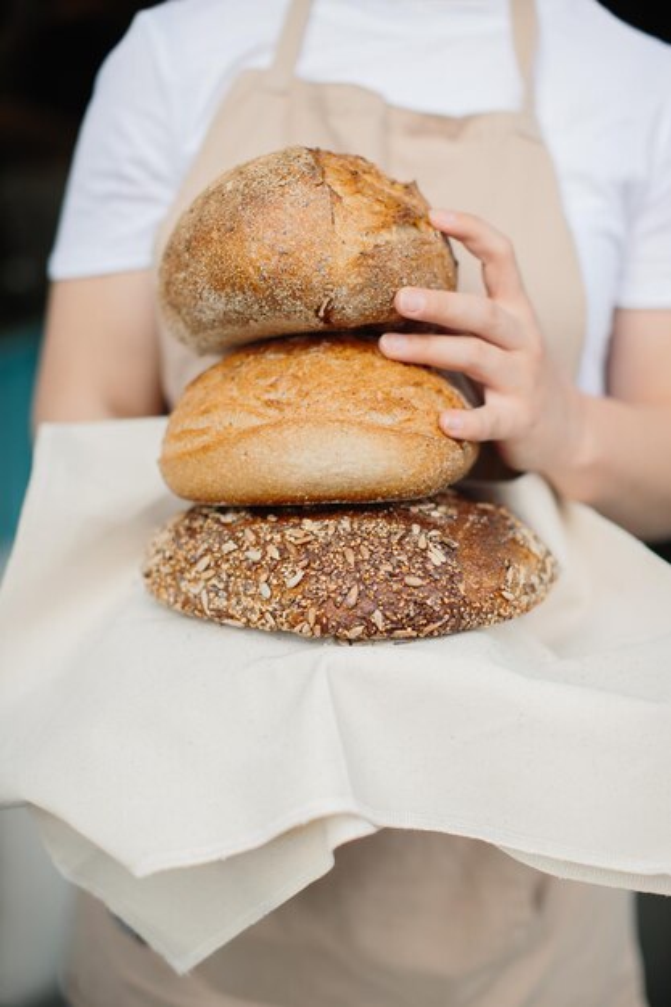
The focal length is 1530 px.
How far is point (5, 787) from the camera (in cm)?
86.5
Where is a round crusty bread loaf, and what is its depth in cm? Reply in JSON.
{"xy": [353, 568], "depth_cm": 86.7}
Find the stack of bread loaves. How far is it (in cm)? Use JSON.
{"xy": [319, 422], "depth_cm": 85.0}
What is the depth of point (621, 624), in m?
0.963
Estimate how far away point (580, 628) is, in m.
0.971
